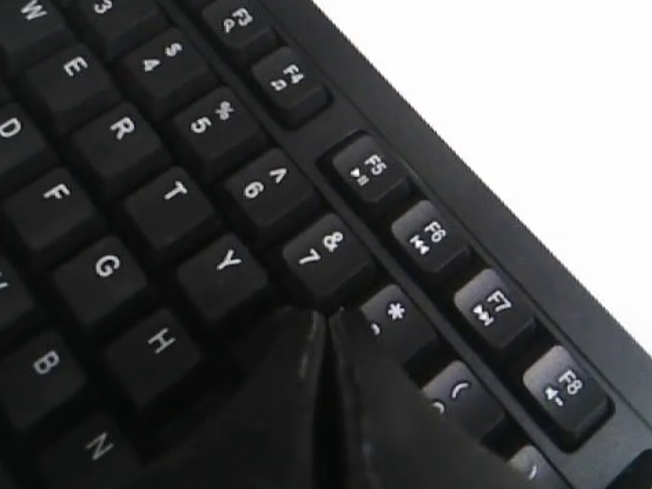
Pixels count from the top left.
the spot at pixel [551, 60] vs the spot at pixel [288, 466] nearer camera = spot at pixel [288, 466]
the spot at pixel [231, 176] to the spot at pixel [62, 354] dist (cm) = 4.7
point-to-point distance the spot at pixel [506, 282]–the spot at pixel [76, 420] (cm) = 8.6
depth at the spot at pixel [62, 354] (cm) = 12.9
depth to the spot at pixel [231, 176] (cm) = 14.1
